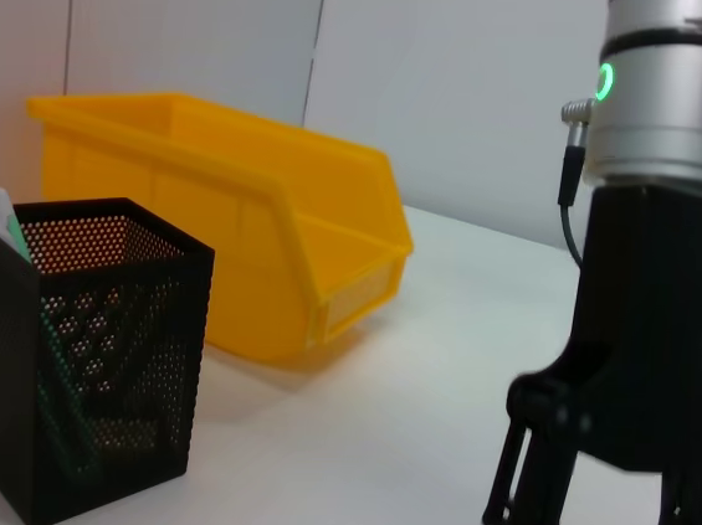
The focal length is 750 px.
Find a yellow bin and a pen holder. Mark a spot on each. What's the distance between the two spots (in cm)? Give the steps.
Yellow bin: pixel (283, 206), depth ≈ 40.2 cm
Pen holder: pixel (93, 328), depth ≈ 28.0 cm
Gap across the image ≈ 7.8 cm
Depth gap = 40.2 - 28.0 = 12.2 cm
Straight-line distance = √(gap across the image² + depth gap²) = √(7.8² + 12.2²) = 14.5 cm
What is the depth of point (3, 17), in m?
0.466
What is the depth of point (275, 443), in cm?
38.0
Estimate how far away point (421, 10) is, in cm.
84.2
